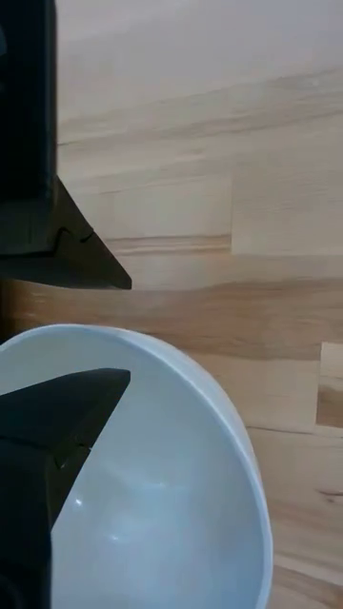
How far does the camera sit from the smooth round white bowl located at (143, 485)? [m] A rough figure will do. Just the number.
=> 0.18
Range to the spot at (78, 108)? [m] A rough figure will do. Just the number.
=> 0.19
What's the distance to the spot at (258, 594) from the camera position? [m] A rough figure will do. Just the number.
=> 0.11
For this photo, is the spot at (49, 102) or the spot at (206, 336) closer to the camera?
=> spot at (49, 102)
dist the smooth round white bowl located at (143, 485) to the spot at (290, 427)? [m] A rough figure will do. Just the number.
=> 0.09
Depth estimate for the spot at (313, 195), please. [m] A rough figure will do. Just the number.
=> 0.15
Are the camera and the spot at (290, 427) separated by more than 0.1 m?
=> yep
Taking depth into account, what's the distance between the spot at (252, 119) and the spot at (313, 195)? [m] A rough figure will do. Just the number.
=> 0.05
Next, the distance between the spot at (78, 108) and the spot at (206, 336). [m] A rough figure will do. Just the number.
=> 0.16
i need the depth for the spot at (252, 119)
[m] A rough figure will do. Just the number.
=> 0.16
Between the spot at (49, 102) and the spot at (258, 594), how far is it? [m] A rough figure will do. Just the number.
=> 0.15
